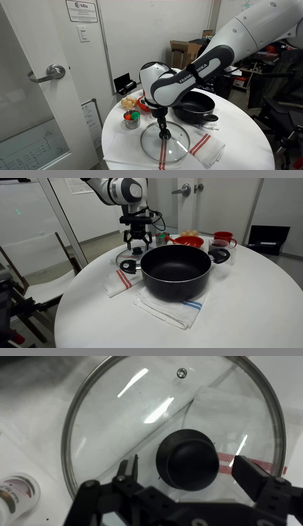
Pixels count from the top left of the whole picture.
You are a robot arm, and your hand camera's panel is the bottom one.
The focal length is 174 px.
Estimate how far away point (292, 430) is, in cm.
21.7
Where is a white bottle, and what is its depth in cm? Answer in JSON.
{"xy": [19, 495], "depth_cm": 16.5}
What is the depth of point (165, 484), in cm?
20.5
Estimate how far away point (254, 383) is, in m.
0.203
